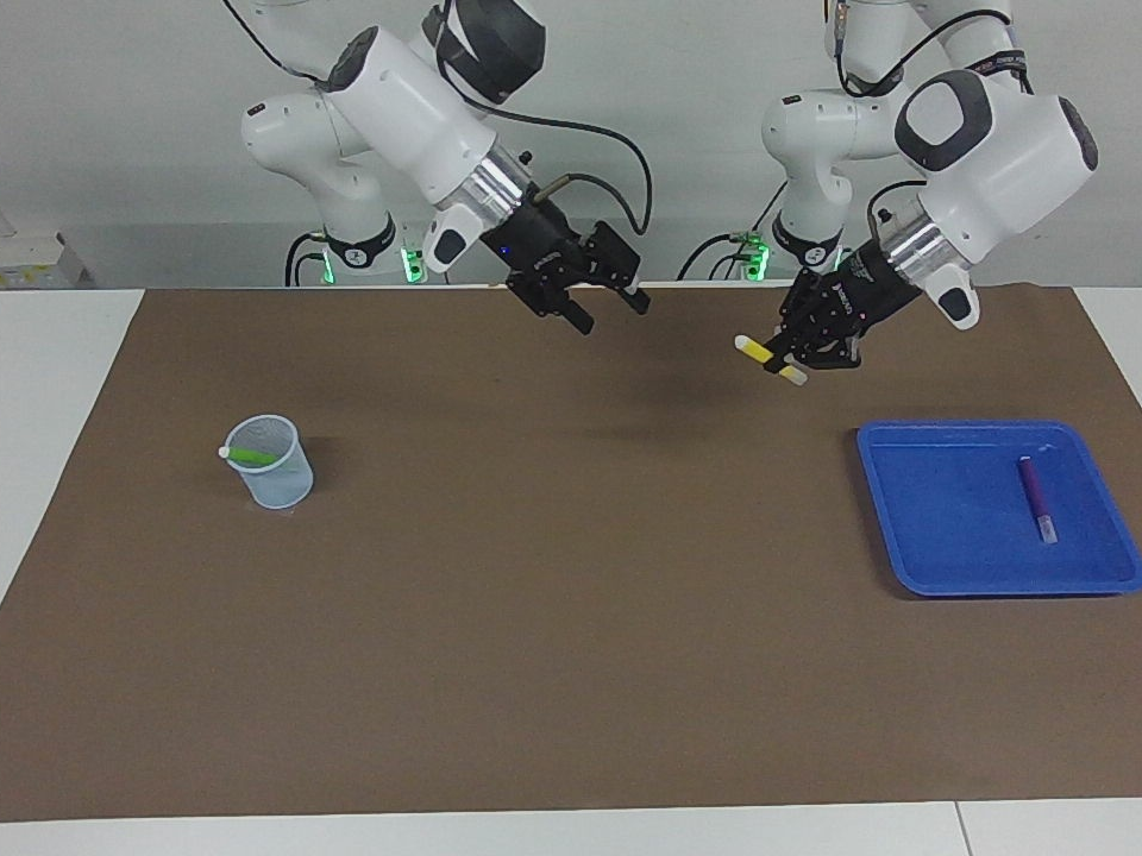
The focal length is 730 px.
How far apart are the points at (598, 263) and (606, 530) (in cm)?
39.8
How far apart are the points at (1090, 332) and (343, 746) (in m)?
1.279
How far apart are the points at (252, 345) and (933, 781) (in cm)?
110.2
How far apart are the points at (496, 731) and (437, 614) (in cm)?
16.2
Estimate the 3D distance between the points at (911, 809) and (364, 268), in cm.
115.5
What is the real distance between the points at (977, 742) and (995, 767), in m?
0.029
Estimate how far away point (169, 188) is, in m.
1.771
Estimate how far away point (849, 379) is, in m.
1.132
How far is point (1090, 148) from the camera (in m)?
0.601
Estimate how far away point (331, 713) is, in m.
0.837
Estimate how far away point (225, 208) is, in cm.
183.2
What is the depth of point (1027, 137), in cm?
61.1
